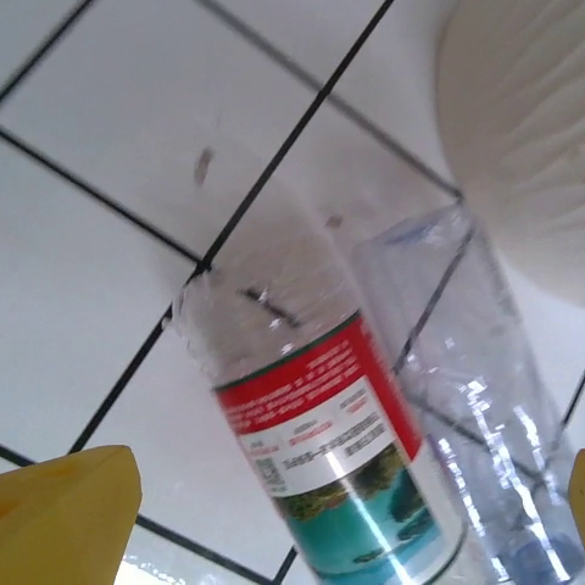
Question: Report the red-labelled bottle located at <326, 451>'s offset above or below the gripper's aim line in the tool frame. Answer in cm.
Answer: down by 4

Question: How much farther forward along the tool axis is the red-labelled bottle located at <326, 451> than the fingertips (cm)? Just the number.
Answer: 5

